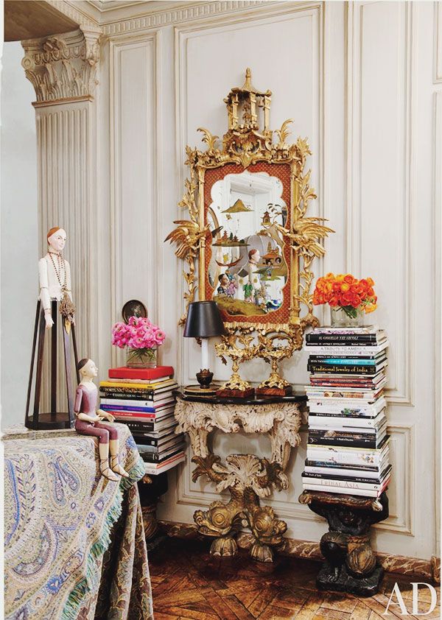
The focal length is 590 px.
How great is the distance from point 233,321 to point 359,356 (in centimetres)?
97

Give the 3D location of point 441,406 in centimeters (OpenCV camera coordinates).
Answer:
(122, 53, 326)

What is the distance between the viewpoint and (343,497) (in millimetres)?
3076

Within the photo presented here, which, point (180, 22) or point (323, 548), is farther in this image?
point (180, 22)

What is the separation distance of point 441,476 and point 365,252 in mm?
1323

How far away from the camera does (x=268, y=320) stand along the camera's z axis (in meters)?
3.69

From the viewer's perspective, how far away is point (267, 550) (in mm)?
3514

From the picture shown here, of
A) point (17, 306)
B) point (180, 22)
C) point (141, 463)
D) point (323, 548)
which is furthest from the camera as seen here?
point (17, 306)

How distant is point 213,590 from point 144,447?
913 mm

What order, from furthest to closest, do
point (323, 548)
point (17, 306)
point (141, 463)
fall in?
point (17, 306), point (323, 548), point (141, 463)

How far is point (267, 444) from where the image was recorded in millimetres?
3713

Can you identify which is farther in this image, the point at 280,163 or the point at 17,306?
the point at 17,306

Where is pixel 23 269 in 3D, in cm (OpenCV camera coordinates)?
(-165, -34, 491)

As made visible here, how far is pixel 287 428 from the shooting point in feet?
11.3

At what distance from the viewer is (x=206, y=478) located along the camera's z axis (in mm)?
3891

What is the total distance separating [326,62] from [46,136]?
2063mm

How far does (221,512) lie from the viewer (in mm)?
3621

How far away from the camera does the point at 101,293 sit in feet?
13.8

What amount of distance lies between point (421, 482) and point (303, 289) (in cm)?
130

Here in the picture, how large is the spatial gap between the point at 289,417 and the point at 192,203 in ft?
4.97

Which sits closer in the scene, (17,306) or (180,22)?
(180,22)

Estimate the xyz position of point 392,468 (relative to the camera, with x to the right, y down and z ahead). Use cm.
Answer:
(99, 92, 340)

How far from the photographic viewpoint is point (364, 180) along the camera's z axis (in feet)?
11.4
